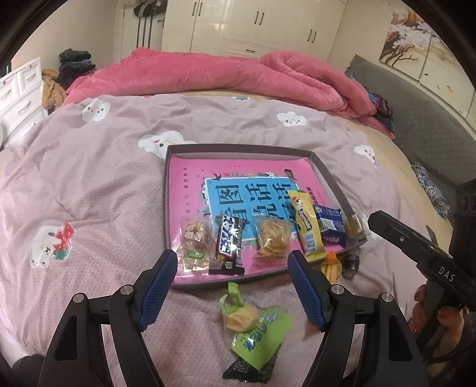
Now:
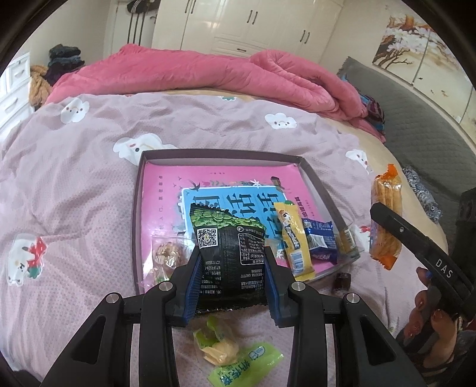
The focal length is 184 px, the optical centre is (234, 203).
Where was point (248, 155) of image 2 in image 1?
[263, 149]
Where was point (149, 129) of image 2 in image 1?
[171, 127]
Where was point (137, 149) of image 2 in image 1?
[161, 145]
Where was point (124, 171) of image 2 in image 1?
[151, 164]
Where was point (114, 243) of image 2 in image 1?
[144, 225]
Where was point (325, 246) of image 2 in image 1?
[334, 228]
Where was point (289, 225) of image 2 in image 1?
[302, 209]
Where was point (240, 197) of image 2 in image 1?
[257, 186]
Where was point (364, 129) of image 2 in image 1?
[373, 127]
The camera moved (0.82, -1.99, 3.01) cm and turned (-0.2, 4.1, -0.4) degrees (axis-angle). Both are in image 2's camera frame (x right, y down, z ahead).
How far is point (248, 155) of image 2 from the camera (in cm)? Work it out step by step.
Match in image 1: (263, 149)
Lens distortion: small
With the camera's turn undone = (263, 149) rotated by (0.2, -4.1, 0.4) degrees = (250, 149)
Shift in y = 149 − 155 = -6 px, too small to triangulate
Depth ≈ 31.8 cm
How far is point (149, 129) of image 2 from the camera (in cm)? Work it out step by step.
Match in image 1: (171, 127)
Lens distortion: too large to triangulate
Depth ≈ 31.0 cm
